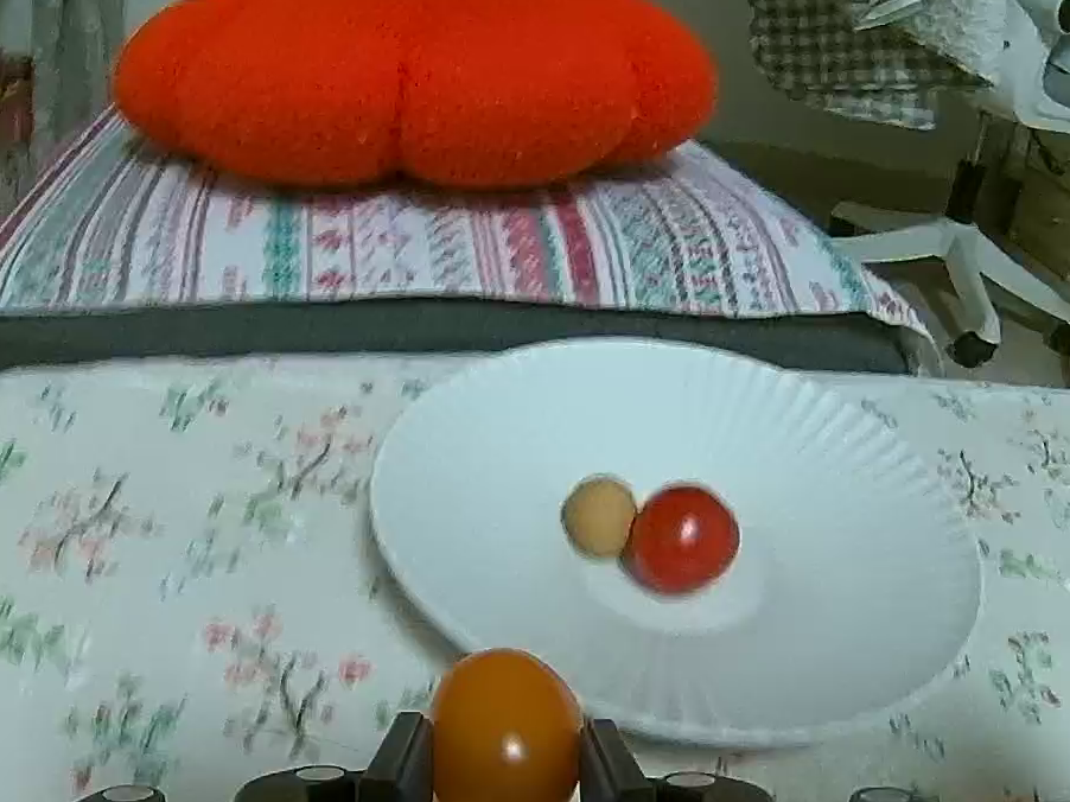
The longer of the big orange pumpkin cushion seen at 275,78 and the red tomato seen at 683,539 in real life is the big orange pumpkin cushion.
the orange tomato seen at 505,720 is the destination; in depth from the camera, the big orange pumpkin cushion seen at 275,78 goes closer
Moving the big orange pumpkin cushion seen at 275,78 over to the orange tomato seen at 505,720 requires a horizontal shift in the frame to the right.
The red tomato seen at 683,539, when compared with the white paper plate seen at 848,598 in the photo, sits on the left.
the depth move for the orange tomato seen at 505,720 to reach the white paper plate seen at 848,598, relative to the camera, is farther
